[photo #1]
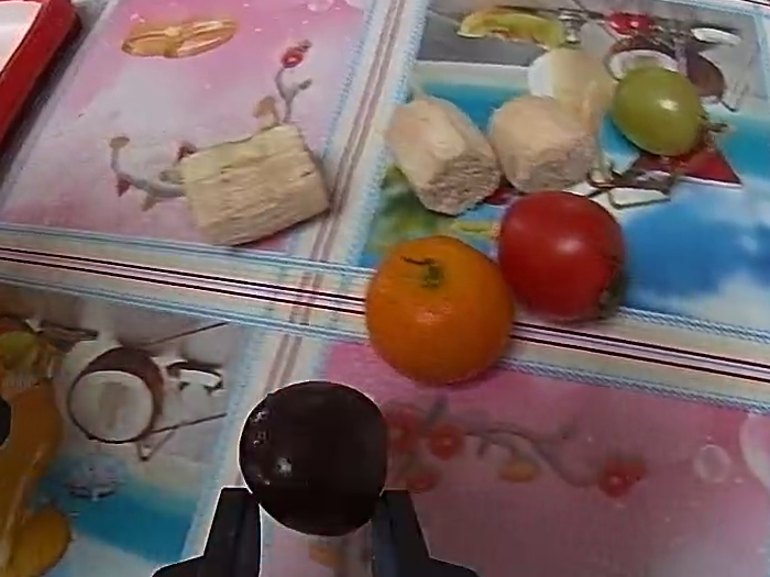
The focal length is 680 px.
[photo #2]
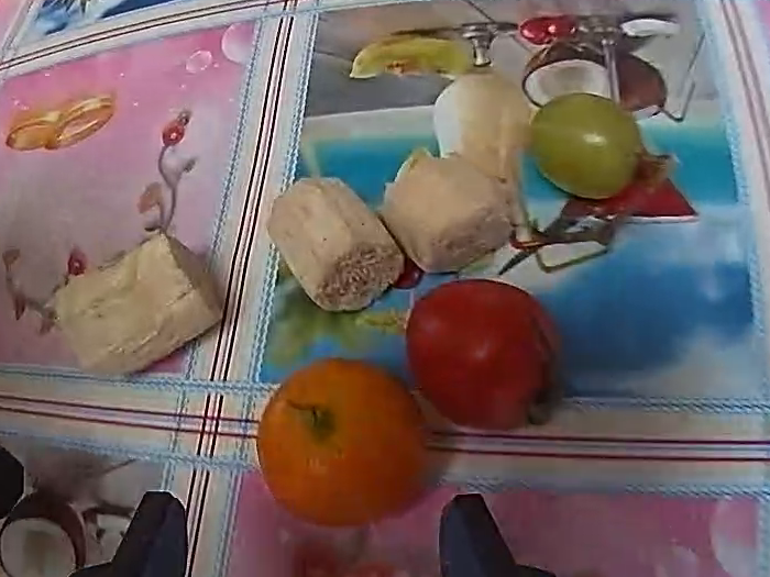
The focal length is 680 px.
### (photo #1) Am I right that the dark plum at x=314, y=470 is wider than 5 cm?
No

